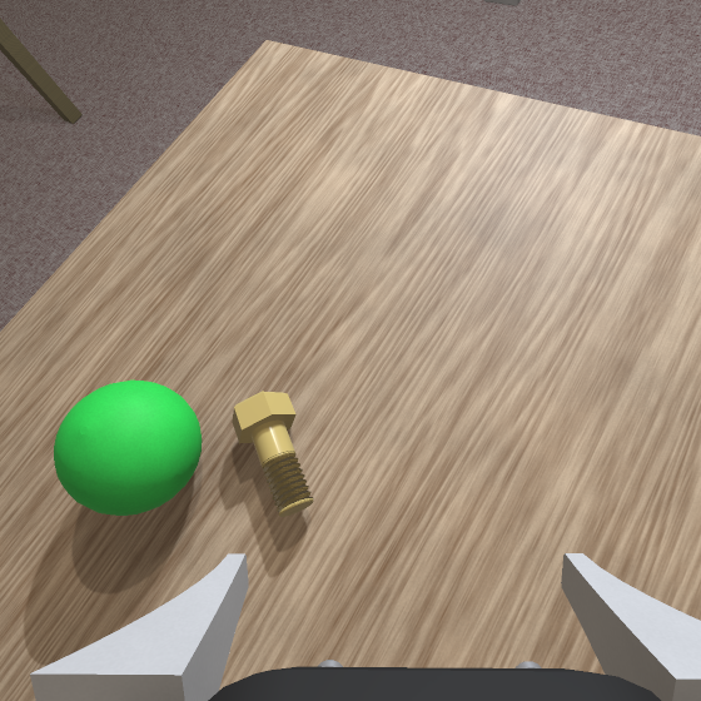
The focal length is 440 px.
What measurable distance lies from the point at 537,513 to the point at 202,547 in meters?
0.144

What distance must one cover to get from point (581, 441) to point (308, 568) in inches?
4.92

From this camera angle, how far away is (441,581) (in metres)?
0.170

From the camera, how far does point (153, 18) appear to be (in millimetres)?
1945

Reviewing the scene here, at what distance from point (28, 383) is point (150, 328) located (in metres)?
0.078

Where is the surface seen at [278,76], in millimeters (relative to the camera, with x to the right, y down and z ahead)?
(-52, -199, 318)

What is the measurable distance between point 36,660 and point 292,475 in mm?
139

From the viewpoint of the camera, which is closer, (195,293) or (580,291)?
(580,291)

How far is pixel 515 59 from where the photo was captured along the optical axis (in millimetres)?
1383

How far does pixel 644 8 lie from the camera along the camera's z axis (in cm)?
135.9

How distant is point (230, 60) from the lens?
1695 millimetres

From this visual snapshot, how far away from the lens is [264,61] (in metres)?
0.328

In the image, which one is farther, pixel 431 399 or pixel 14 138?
pixel 14 138

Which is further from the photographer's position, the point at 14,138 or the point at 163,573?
the point at 14,138

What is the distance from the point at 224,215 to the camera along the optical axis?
0.273m

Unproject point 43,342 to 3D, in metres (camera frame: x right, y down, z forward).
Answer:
(-0.184, -0.005, 0.261)

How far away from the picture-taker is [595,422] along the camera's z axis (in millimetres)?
182
